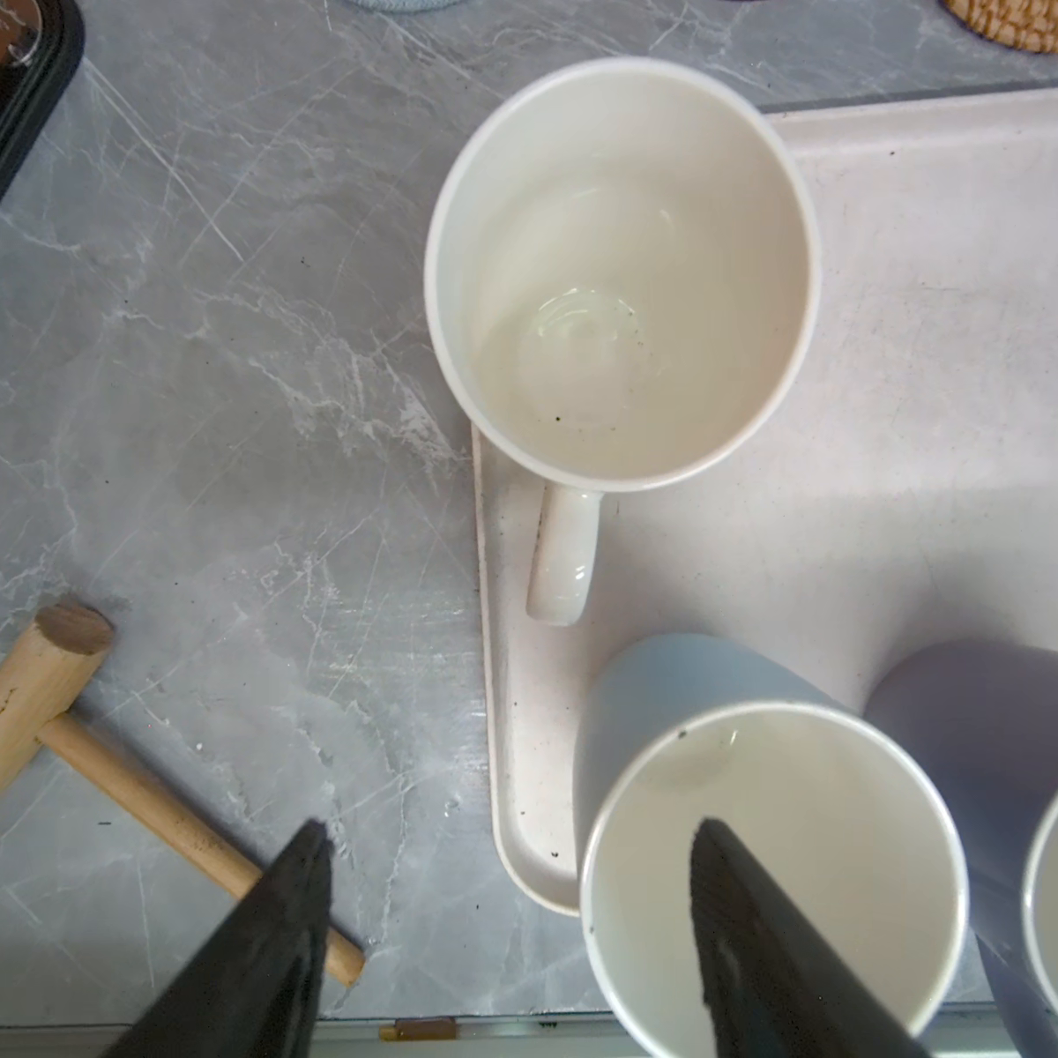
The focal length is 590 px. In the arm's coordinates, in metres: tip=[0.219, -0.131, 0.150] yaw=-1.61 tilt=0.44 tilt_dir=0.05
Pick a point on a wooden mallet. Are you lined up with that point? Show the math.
Wooden mallet: pixel (55, 725)
Spot straight below the gripper: (521, 646)
Offset right in the picture ~ -0.180 m
Offset up in the picture ~ -0.028 m
Picture right, in the arm's axes = (cos(yaw), sin(yaw)) = (cos(-1.61), sin(-1.61)) = (-0.039, -0.999)
Picture up, in the arm's axes = (-sin(yaw), cos(yaw)) = (0.999, -0.039)
Move = offset right * picture right + offset up * picture up = -0.180 * (-0.039, -0.999) + (-0.028) * (0.999, -0.039) = (-0.021, 0.181) m
Goal = tip + move = (0.219, -0.131) + (-0.021, 0.181) = (0.198, 0.050) m
Distance to move = sqrt((-0.021)**2 + 0.181**2) = 0.182 m
Lined up (within 0.02 m)? 0.182 >= 0.02, so no
